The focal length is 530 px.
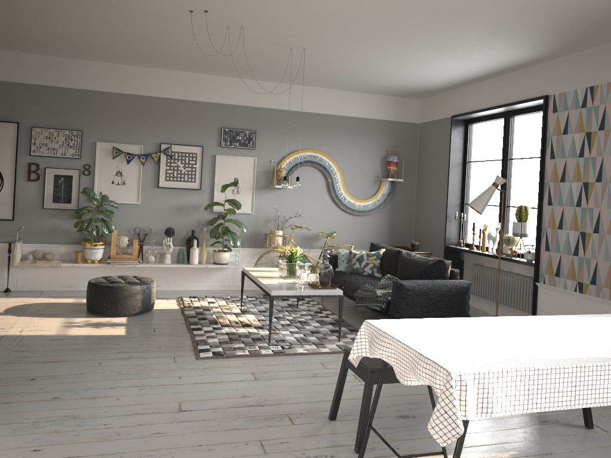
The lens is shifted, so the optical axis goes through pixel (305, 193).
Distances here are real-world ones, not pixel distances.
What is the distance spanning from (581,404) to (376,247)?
4955 millimetres

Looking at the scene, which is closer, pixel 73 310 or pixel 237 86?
pixel 73 310

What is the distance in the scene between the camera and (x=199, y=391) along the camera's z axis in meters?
3.71

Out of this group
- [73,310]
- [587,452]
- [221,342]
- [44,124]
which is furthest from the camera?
[44,124]

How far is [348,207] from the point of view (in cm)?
797

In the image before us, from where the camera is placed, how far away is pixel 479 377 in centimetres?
203

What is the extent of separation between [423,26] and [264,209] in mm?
3720

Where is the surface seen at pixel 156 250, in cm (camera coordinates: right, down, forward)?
(-200, 78, 708)

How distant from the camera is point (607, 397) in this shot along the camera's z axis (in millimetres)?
2224

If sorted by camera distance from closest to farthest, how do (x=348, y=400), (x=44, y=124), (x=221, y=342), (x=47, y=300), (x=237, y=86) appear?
1. (x=348, y=400)
2. (x=221, y=342)
3. (x=47, y=300)
4. (x=44, y=124)
5. (x=237, y=86)

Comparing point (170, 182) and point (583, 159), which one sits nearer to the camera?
point (583, 159)

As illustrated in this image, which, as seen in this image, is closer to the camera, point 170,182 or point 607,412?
point 607,412

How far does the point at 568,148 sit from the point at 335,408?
12.2 feet

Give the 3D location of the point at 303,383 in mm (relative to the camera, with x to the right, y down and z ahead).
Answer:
(-16, 1433, 3964)

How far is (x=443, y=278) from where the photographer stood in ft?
18.7

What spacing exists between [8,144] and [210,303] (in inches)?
127

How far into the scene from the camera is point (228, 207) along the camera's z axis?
745 centimetres

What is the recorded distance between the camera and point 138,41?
581 centimetres

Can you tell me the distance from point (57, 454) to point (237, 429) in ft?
3.19

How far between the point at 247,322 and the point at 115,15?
3316mm

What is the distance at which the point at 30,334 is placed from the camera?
4821 mm

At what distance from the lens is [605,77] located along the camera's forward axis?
501 centimetres

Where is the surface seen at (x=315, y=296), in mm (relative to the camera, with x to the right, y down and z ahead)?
(93, 978, 5002)
